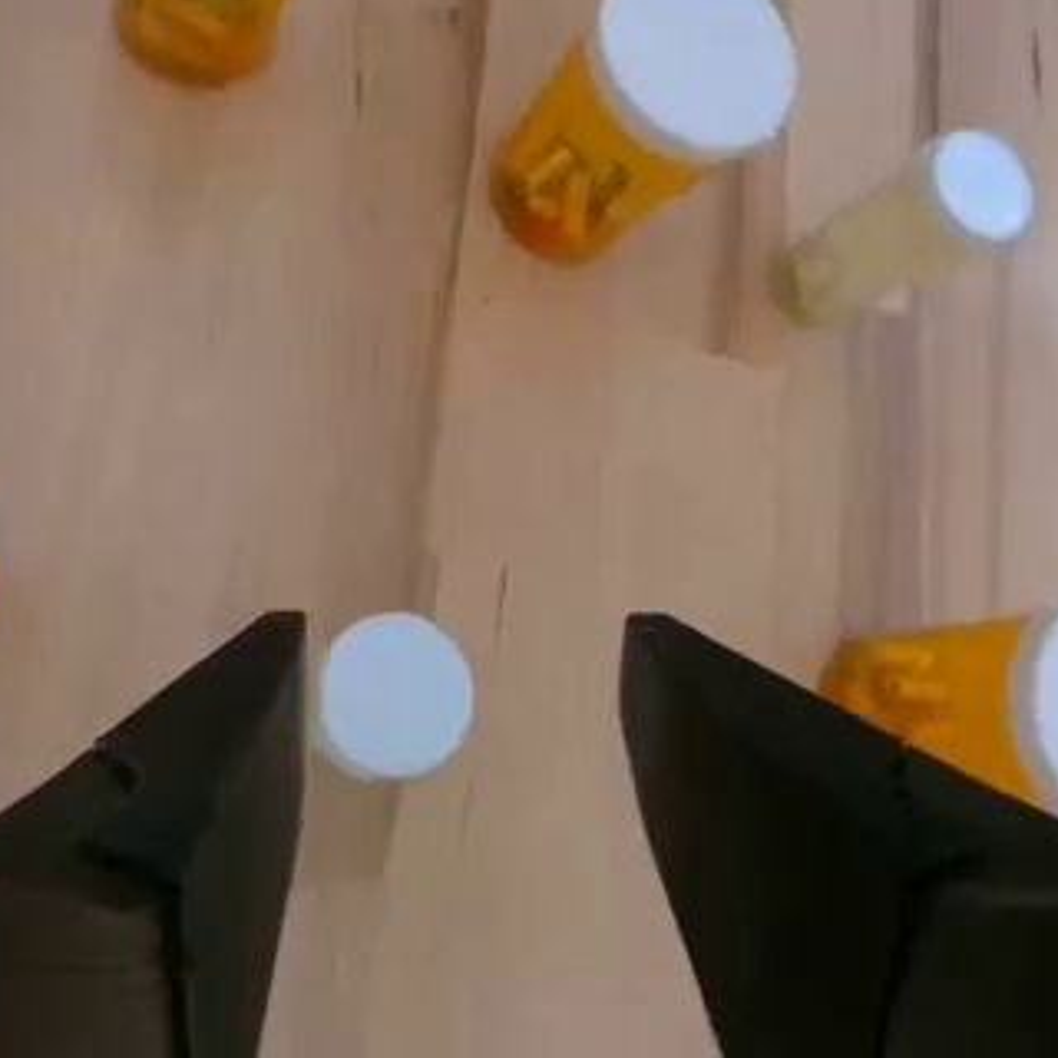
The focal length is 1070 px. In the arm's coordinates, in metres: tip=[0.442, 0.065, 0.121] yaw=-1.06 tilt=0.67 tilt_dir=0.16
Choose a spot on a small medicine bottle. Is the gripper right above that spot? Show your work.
Small medicine bottle: at (398, 692)
Spot straight below the gripper: (330, 694)
Error right in the image ≈ 0.011 m
Error up in the image ≈ 0.001 m
Image right, in the arm's axes = (cos(yaw), sin(yaw)) = (cos(-1.06), sin(-1.06)) = (0.489, -0.872)
Image up, in the arm's axes = (-sin(yaw), cos(yaw)) = (0.872, 0.489)
Move = error right * image right + error up * image up = 0.011 * (0.489, -0.872) + 0.001 * (0.872, 0.489) = (0.006, -0.009) m
New position = tip + move = (0.442, 0.065) + (0.006, -0.009) = (0.448, 0.056) m
Distance to move = sqrt(0.006^2 + (-0.009)^2) = 0.011 m
Lined up (within 0.02 m)? 0.011 < 0.02, so yes
